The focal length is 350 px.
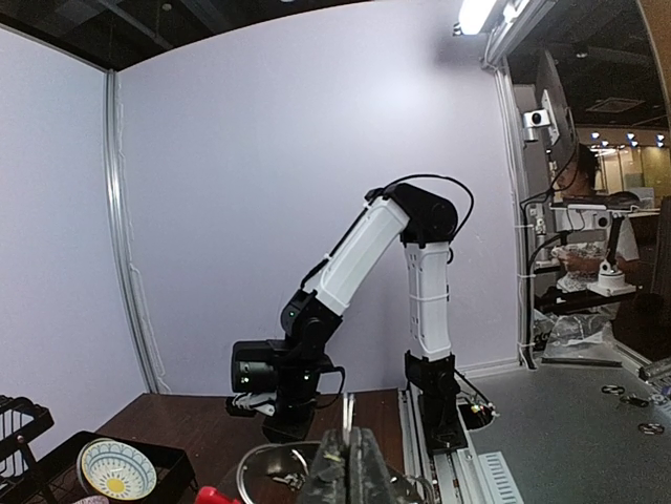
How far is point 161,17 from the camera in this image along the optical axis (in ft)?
7.150

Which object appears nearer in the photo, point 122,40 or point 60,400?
point 60,400

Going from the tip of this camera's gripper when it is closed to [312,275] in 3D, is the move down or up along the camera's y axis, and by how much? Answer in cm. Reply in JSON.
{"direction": "up", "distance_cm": 3.3}

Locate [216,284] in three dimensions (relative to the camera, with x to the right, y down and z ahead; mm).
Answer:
(-322, 54, 839)

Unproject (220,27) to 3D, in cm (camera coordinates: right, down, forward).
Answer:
(-106.9, -200.3, 243.5)

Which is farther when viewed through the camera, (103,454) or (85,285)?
(85,285)

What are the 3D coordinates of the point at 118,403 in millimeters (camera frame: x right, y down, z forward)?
(-596, 371, 746)

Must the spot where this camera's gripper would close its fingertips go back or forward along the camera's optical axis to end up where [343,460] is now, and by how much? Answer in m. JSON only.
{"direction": "back", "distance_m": 0.019}

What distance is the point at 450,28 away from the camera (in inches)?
27.09

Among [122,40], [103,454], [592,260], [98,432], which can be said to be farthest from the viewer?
[122,40]

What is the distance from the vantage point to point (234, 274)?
0.830m

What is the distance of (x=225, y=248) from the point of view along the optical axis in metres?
0.823

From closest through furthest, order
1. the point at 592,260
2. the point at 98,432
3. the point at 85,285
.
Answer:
the point at 98,432 → the point at 85,285 → the point at 592,260

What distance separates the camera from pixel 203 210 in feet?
2.679

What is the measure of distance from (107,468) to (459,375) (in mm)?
736

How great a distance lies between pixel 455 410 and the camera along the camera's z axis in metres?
0.579

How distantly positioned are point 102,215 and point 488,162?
0.988m

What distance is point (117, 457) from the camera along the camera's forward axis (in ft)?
1.433

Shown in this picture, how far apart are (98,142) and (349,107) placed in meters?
0.697

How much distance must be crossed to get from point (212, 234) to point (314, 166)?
30.0cm

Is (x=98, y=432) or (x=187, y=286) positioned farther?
(x=187, y=286)

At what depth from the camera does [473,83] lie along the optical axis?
0.704m

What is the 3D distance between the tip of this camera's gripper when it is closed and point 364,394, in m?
0.713

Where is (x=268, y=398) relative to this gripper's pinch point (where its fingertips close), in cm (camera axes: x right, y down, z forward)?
(-11.7, 15.4, 40.7)

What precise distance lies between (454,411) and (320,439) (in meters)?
0.254

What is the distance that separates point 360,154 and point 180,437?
2.376ft

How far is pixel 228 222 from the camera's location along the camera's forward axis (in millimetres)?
813
